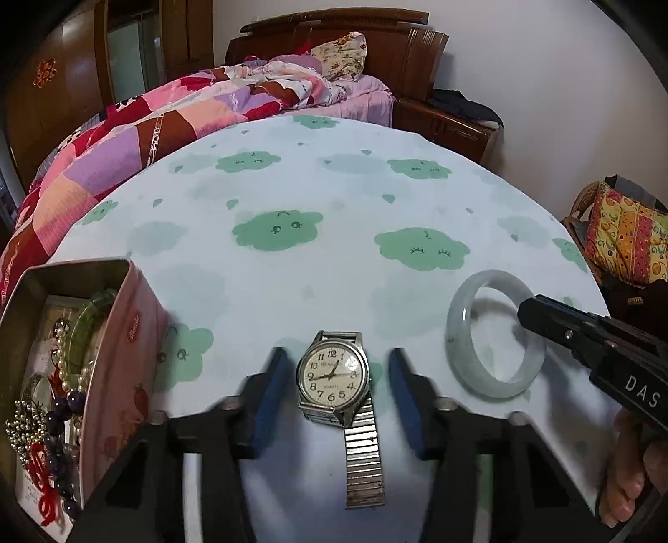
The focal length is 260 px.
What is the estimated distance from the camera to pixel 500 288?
0.129 meters

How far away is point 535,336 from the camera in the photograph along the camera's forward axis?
0.403 feet

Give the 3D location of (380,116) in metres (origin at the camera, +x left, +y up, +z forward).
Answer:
(-0.222, 0.858, 1.069)

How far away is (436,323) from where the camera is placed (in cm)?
14.1

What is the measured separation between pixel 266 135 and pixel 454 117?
1.169 m

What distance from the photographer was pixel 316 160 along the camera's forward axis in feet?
0.789

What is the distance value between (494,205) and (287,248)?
0.678 ft

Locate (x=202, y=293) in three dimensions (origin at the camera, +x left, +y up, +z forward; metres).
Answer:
(0.084, -0.004, 0.146)

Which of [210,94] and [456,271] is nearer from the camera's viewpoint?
[456,271]

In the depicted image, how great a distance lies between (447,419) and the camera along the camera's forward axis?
0.069 meters

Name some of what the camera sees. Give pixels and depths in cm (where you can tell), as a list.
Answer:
- silver wristwatch (332, 376): 10.4 cm
- cloud-print tablecloth (292, 188): 21.1 cm
- bangle (459, 334)
- cushion (626, 233)
- open pink tin (121, 334): 8.6 cm
- patchwork quilt (166, 125): 52.5 cm

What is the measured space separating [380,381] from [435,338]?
0.134ft

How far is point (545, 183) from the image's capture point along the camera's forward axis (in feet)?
3.541

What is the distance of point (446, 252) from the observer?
0.175m

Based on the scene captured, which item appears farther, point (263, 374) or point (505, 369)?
point (505, 369)

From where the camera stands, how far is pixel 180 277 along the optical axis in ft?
0.500

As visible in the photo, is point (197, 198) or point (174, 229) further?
point (197, 198)

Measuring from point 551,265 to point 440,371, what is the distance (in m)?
0.158
